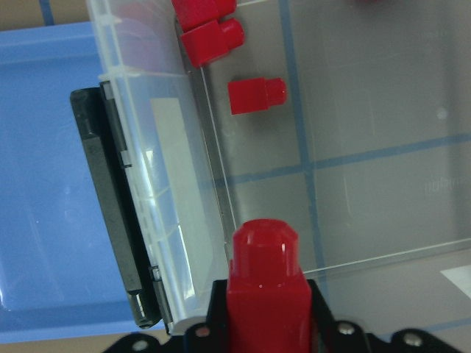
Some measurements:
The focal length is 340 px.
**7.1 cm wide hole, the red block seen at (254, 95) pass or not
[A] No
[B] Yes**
B

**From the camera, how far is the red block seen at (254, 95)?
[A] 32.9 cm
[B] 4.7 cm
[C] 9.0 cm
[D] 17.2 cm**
A

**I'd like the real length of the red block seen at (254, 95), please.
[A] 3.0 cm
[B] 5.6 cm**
B

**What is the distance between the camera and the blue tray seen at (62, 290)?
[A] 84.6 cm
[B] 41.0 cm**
B

